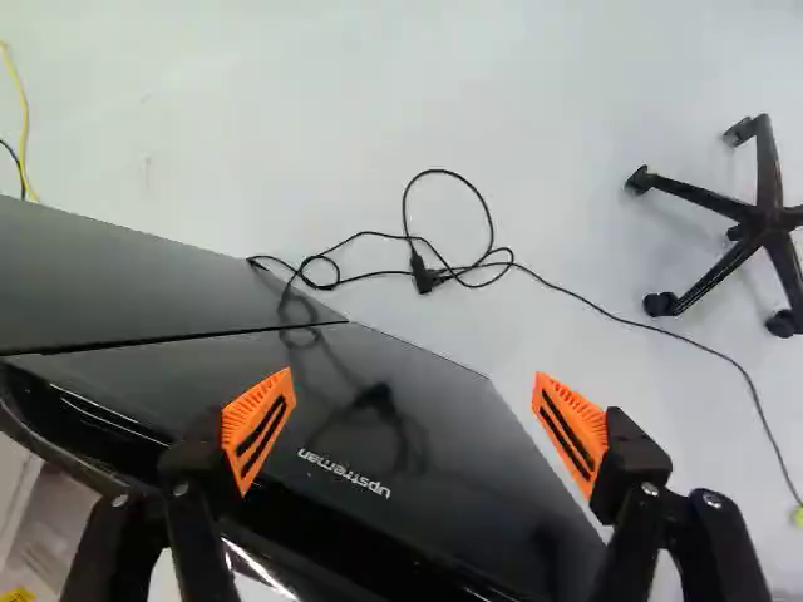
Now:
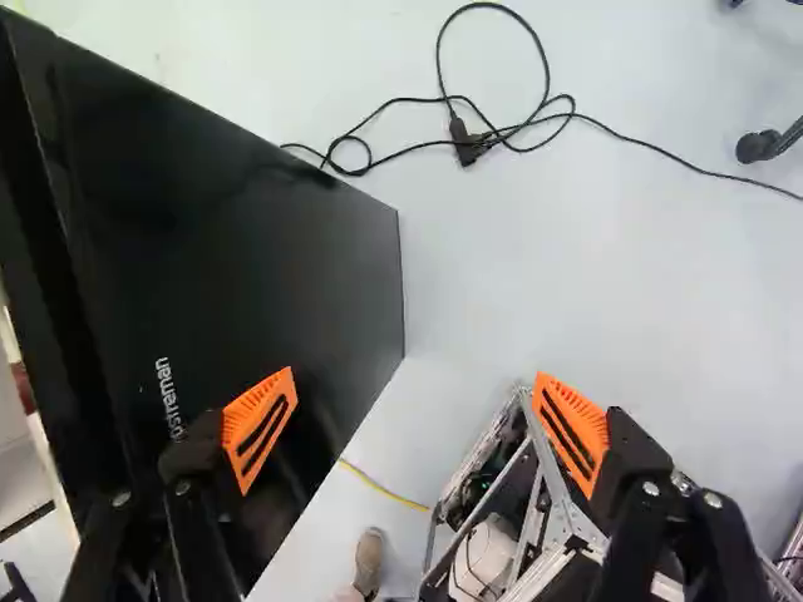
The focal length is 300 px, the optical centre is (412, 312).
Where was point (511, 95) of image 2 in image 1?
[461, 242]
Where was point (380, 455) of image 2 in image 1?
hidden
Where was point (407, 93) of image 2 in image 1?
[374, 228]
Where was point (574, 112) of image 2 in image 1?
[513, 262]
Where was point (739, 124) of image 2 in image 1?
[644, 284]
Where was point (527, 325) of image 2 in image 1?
hidden
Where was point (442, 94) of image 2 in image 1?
[405, 234]
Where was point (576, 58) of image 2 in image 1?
[515, 221]
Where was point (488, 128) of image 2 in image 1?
[443, 265]
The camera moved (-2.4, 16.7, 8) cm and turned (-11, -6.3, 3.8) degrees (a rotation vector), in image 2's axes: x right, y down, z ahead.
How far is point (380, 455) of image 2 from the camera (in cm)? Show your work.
Match in image 1: hidden, so can't triangulate
Estimated depth ≈ 104.9 cm
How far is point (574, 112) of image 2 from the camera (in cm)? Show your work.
Match in image 1: (513, 262)
Lens distortion: small
Without the rotation = (513, 262) rotated by (11, 6.3, -3.8) degrees = (552, 188)
Disparity in y = 188 - 112 = 76 px
Pixels from centre = 188 - 312 = -124 px
Depth = (focal length × move down - pixels from centre × move ahead) / disparity = (300 × 16.7 - (-124) × 8) / 76 = (5010 - (-992)) / 76 = 6002 / 76 = 79.0 cm
